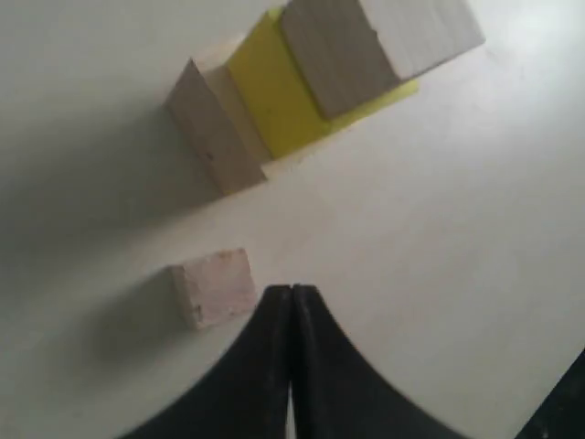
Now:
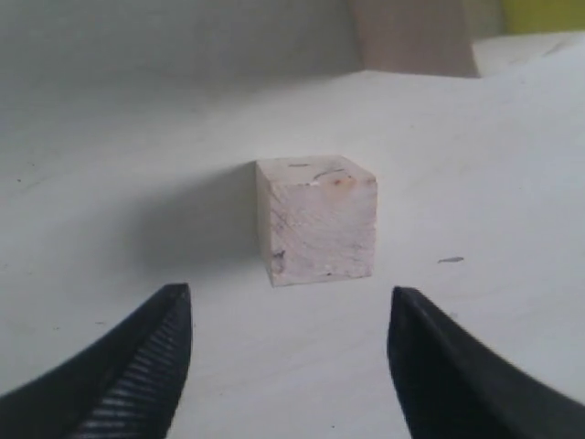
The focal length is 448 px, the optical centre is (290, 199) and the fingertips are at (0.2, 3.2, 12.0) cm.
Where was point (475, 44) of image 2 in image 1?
[262, 165]
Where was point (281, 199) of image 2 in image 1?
[191, 273]
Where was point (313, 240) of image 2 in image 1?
[217, 295]
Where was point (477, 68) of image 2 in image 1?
[265, 175]
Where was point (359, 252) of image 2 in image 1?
[247, 295]
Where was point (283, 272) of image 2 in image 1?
[203, 318]
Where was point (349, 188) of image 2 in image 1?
[230, 258]
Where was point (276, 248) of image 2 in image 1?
[195, 304]
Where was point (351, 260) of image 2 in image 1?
[243, 301]
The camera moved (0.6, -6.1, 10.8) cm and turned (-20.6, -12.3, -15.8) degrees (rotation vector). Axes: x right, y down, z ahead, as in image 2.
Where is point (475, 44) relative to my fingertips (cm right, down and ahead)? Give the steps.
Match in image 1: (262, 165)
Lens distortion: small
Corrected for the turn = (262, 165) rotated by (20.6, 12.3, 15.8) degrees = (396, -2)
Disparity in x = 396 − 475 = -79 px
Pixels from centre = 396 − 290 = 106 px
Depth = (focal length × move right − pixels from centre × move ahead) ÷ disparity = (448 × 0.6 − 106 × 10.8) ÷ (-79) = (268.8 − 1144.8) ÷ (-79) = -876 ÷ (-79) = 11.1 cm
Right of the camera = (x − centre x) × depth ÷ focal length = (475 − 290) × 11.1 ÷ 448 = 4.6 cm
Down from the camera = (y − centre y) × depth ÷ focal length = (44 − 199) × 11.1 ÷ 448 = -3.8 cm
Offset = (right, down, depth) − fingertips = (4.6, -3.8, 11.1) − (0.2, 3.2, 12.0) = (4.4, -7.0, -0.9) cm
Between the fingers? no
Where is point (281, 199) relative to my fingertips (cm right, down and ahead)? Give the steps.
Match in image 1: (191, 273)
Lens distortion: small
Corrected for the turn = (191, 273) rotated by (20.6, 12.3, 15.8) degrees = (294, 95)
Disparity in y = 95 − 199 = -104 px
Pixels from centre = 95 − 199 = -104 px
Depth = (focal length × move down − pixels from centre × move ahead) ÷ disparity = (448 × (-6.1) − (-104) × 10.8) ÷ (-104) = (-2732.8 − (-1123.2)) ÷ (-104) = -1609.6 ÷ (-104) = 15.5 cm
Right of the camera = (x − centre x) × depth ÷ focal length = (281 − 290) × 15.5 ÷ 448 = -0.3 cm
Down from the camera = (y − centre y) × depth ÷ focal length = (199 − 199) × 15.5 ÷ 448 = 0.0 cm
Offset = (right, down, depth) − fingertips = (-0.3, 0.0, 15.5) − (0.2, 3.2, 12.0) = (-0.5, -3.2, 3.5) cm
Between the fingers? no
